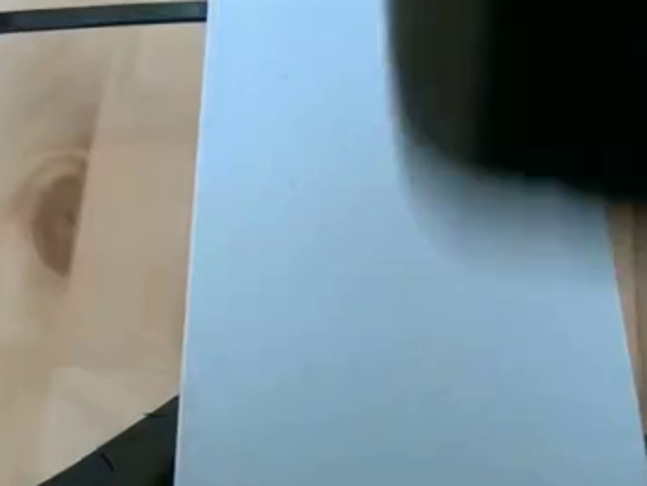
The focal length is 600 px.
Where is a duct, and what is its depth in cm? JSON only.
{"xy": [411, 339], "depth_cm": 6.7}
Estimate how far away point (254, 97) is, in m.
0.08
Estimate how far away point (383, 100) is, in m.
0.08
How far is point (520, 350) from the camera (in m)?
0.07
